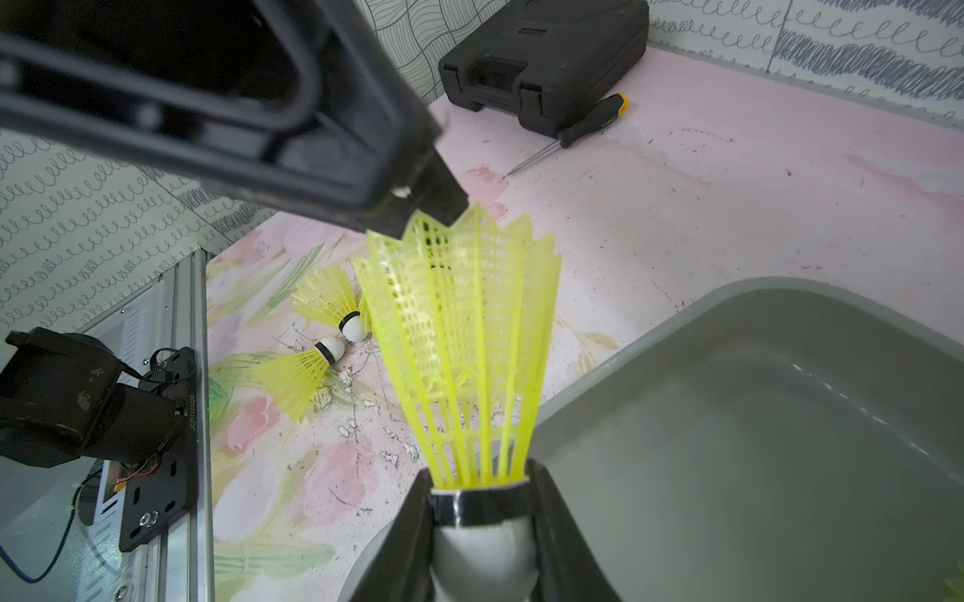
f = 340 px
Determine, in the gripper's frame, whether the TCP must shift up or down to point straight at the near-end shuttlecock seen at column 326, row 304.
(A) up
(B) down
B
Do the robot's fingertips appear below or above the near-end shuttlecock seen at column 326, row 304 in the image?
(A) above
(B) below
B
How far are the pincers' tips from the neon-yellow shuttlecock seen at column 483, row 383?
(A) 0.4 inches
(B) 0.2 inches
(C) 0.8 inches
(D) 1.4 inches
D
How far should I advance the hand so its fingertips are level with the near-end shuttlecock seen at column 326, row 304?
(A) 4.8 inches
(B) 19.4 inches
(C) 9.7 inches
C
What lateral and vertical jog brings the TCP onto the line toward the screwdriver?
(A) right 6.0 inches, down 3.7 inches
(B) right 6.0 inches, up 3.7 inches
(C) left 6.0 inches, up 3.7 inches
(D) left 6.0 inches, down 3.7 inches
B
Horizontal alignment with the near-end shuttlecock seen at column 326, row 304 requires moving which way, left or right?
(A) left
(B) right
A
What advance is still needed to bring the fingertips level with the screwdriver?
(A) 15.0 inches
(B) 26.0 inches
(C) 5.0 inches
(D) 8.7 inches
A
